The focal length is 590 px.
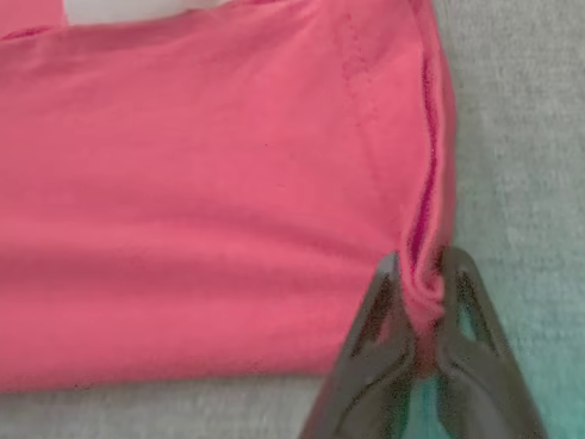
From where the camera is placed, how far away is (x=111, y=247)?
113 mm

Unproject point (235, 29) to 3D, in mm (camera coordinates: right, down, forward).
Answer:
(-12, -42, 135)

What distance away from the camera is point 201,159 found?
0.394ft

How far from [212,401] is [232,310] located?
0.015 m

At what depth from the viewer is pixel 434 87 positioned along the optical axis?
0.110m

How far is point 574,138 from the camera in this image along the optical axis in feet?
0.356

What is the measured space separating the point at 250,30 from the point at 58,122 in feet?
0.146

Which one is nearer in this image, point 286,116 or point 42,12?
point 286,116

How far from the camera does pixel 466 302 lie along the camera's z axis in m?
0.086

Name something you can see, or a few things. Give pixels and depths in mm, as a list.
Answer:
- red hem (428, 289): 89 mm
- garment (13, 222): 123 mm

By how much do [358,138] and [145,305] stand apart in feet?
0.157

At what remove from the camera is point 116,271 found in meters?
0.113

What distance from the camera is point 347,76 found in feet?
0.393

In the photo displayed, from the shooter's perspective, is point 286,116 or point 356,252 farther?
point 286,116

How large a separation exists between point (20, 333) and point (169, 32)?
0.226 feet

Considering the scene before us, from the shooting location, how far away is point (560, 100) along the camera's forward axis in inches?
4.50

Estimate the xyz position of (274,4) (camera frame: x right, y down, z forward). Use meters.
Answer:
(-0.004, -0.049, 0.136)

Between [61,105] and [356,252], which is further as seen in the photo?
[61,105]
